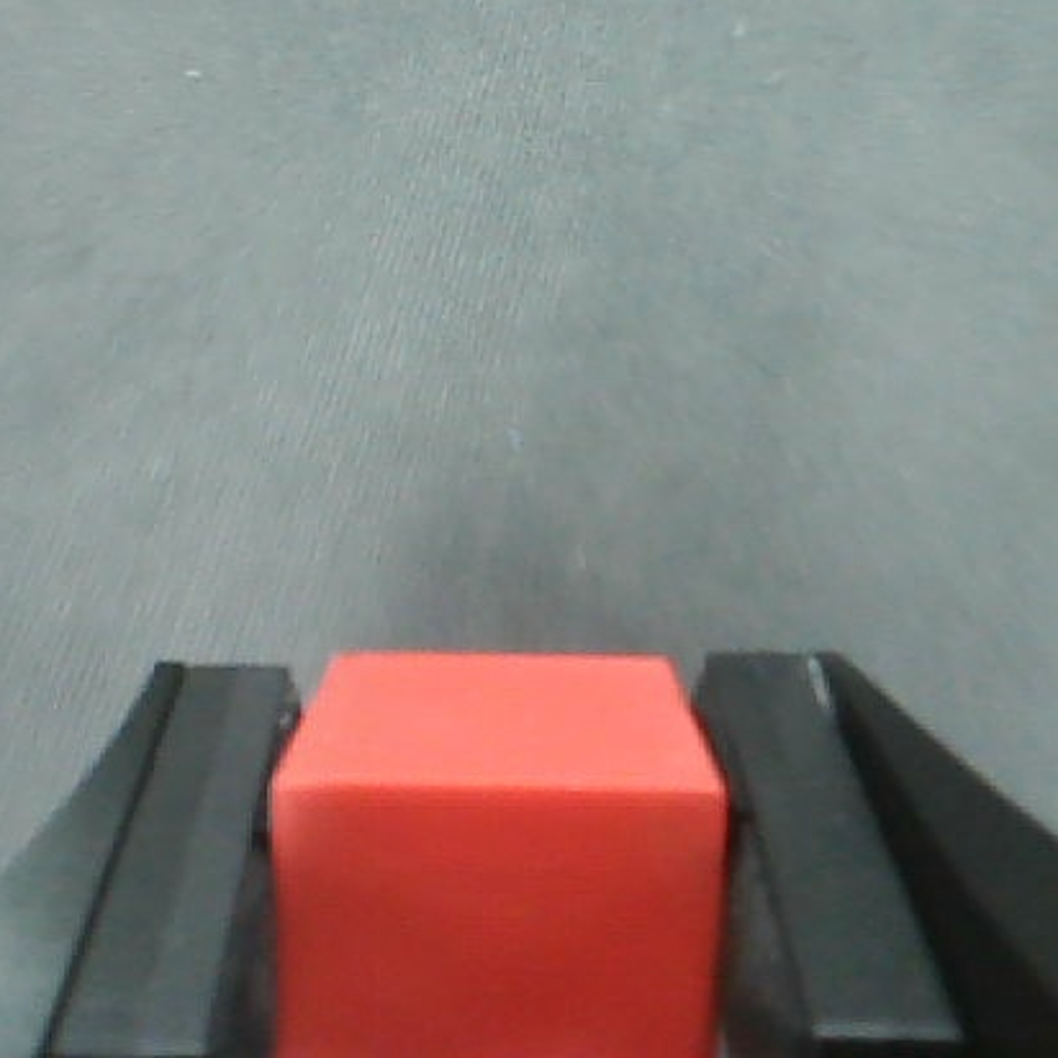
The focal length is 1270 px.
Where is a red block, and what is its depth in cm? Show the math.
Location: (496, 825)
Opposite edges: (276, 855), (722, 855)
Size in pixels = 722 - 276 = 446 px
Actual size ≈ 3.2 cm
Depth = focal length × actual size / size in pixels = 1270 × 3.2 / 446 = 9.1 cm
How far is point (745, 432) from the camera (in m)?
0.30
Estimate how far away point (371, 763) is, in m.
0.09
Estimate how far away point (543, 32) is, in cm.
34.6
